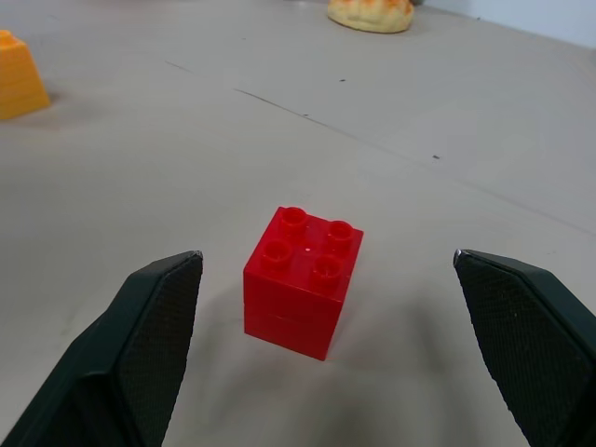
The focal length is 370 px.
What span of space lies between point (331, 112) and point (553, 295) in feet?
0.67

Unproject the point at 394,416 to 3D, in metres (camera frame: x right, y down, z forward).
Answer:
(0.029, 0.056, 0.108)

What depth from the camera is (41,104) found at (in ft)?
0.73

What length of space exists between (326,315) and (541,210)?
14.9cm

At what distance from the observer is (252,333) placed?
0.12 m

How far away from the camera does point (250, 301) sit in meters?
0.11

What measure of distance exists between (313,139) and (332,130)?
1.8 centimetres

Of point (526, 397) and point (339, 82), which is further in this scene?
point (339, 82)

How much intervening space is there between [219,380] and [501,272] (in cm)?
8.5

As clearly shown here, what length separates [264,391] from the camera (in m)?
0.11

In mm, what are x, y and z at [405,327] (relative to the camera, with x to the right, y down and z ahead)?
(38, 36, 128)

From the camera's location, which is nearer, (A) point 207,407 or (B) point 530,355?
(B) point 530,355

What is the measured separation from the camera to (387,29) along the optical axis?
1.342ft

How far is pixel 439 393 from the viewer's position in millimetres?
110

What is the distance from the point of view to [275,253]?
4.32 inches

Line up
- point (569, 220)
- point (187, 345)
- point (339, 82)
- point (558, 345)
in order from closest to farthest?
point (558, 345) → point (187, 345) → point (569, 220) → point (339, 82)

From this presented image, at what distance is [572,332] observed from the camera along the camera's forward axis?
61 millimetres

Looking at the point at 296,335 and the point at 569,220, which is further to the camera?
the point at 569,220

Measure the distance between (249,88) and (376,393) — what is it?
227mm

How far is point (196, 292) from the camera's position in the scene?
0.10 metres

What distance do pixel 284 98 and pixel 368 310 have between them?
18.1 centimetres

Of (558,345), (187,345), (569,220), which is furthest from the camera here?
(569,220)

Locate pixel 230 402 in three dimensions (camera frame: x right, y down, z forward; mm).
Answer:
(-19, 53, 109)
